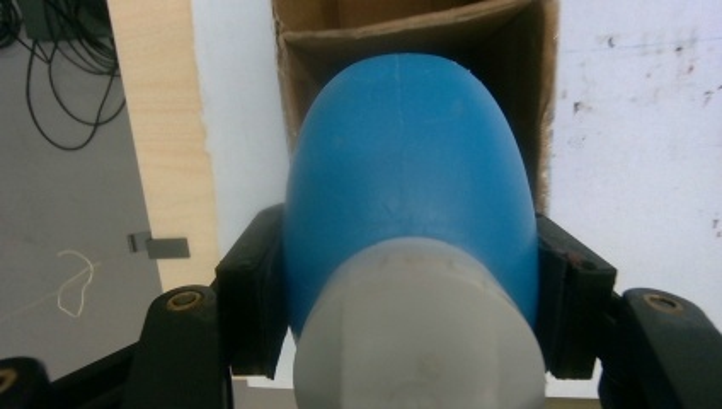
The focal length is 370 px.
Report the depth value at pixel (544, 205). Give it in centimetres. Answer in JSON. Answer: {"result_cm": 14.0}
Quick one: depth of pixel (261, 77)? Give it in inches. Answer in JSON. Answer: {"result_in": 12.6}
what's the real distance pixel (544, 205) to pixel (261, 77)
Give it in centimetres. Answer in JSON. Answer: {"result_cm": 26.2}
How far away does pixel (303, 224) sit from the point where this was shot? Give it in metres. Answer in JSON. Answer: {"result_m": 0.075}
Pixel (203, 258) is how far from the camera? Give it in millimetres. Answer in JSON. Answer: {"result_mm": 377}
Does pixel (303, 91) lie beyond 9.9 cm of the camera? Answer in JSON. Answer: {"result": true}
